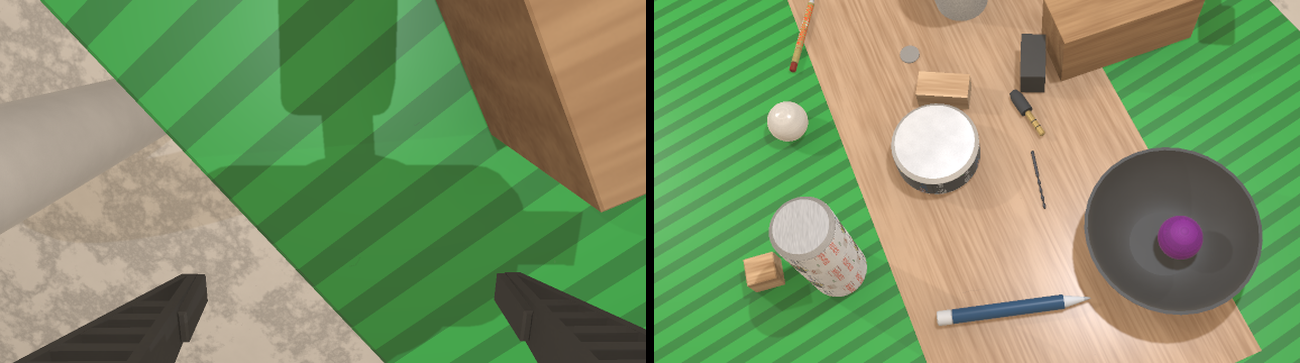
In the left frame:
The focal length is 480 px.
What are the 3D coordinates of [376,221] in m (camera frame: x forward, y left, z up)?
(0.173, -0.020, -0.015)

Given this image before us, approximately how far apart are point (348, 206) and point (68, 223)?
3.435ft

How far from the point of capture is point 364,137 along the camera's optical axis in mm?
164

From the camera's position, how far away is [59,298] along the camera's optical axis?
110.7cm

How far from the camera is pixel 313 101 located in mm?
161

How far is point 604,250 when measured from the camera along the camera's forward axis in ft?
0.569

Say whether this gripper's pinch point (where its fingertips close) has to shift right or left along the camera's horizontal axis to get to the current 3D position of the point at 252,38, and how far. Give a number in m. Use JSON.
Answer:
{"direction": "left", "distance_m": 0.030}

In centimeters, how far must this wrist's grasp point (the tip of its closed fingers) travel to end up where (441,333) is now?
8.7

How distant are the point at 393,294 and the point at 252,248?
892 millimetres

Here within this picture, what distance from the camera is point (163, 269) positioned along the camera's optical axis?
1074 mm

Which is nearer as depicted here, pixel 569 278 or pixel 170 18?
pixel 170 18

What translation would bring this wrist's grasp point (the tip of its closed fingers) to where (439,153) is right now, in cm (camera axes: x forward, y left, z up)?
(4.8, -3.3, 3.5)

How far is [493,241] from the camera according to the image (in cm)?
17.4

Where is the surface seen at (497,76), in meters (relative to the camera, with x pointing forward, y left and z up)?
(0.119, -0.044, 0.026)

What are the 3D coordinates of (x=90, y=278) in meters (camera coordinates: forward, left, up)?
(1.087, 0.529, -0.219)

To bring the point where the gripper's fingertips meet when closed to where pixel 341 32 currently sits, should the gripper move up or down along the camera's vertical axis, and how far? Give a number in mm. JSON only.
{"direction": "up", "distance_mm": 74}

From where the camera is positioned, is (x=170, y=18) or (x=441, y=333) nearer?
(x=170, y=18)

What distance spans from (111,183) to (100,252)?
0.171 metres

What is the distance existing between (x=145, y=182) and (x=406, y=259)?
92.8 cm

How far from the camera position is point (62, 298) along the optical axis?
1106 mm

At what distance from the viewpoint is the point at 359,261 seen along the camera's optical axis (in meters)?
0.178

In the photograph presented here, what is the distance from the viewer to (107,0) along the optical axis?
15.4 cm

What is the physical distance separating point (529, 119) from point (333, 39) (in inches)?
2.76

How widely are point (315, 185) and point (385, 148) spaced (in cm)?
2.8
